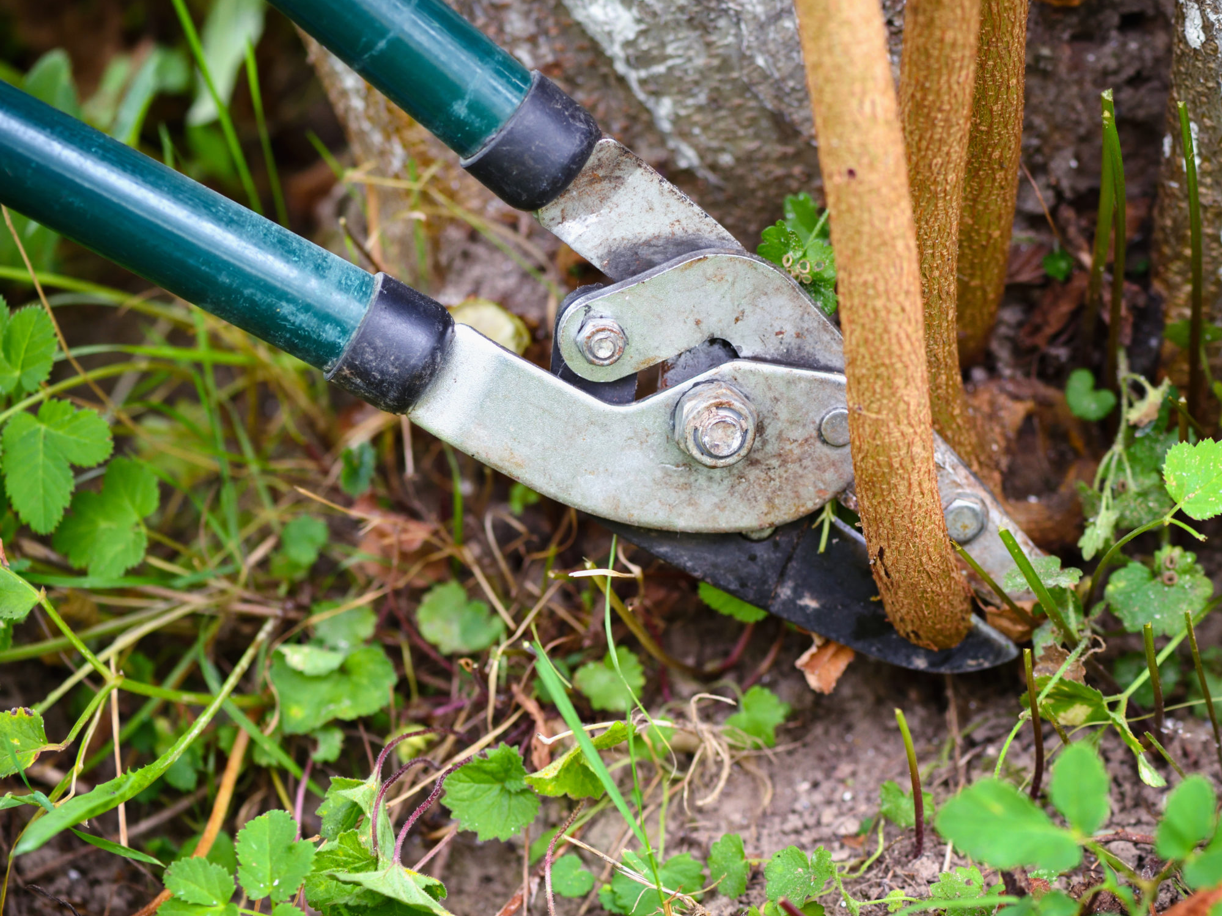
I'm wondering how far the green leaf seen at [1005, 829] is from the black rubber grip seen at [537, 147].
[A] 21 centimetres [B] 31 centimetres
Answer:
[A] 21 centimetres
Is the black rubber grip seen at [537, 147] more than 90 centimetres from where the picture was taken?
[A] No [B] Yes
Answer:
[A] No
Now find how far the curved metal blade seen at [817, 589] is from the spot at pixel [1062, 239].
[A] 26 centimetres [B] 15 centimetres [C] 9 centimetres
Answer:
[B] 15 centimetres
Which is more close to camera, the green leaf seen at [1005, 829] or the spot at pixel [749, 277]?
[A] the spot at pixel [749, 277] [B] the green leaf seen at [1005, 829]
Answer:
[B] the green leaf seen at [1005, 829]
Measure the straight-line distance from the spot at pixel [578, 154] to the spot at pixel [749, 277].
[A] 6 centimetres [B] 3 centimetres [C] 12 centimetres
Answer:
[A] 6 centimetres
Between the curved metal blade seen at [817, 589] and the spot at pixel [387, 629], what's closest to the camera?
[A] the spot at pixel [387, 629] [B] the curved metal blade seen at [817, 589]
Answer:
[B] the curved metal blade seen at [817, 589]
